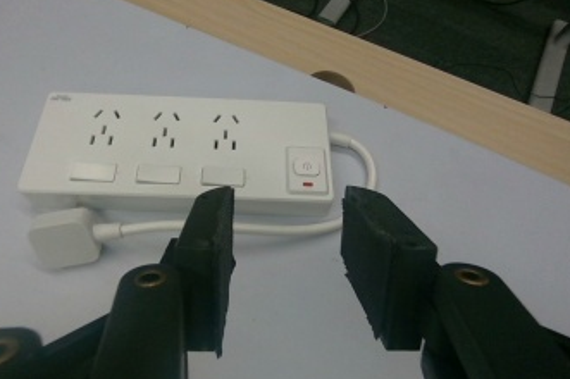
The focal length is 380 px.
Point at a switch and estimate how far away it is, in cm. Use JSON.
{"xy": [154, 173], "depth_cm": 25.6}
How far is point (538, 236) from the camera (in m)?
0.276
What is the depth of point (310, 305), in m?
0.244
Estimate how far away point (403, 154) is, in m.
0.302
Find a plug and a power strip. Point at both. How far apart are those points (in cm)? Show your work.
Plug: pixel (64, 242), depth ≈ 23.1 cm
Power strip: pixel (131, 152), depth ≈ 26.3 cm
Offset across the image ≈ 6.7 cm
Depth offset = 26.3 − 23.1 = 3.2 cm
Straight-line distance = √(offset across the image² + depth offset²) = √(6.7² + 3.2²) = 7.4 cm
